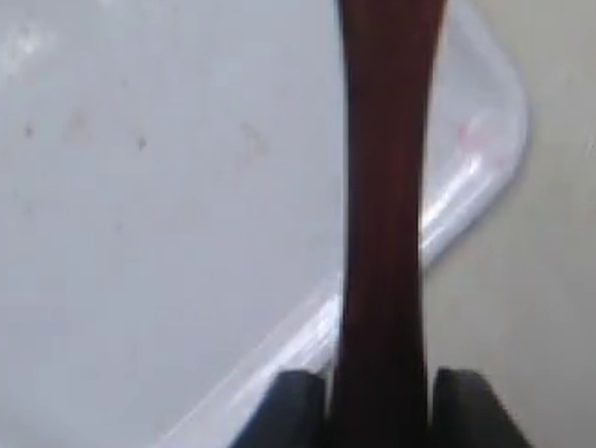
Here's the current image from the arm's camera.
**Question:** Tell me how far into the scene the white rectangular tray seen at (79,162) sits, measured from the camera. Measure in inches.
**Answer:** about 10.1 in

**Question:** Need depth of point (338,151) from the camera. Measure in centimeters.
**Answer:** about 28.0 cm

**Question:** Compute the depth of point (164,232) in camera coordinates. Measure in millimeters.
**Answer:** about 272 mm

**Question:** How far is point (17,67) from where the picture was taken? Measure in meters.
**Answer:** about 0.240 m

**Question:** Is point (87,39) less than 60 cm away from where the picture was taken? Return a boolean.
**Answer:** true

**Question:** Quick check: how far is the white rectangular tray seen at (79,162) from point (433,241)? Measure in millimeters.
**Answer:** about 115 mm

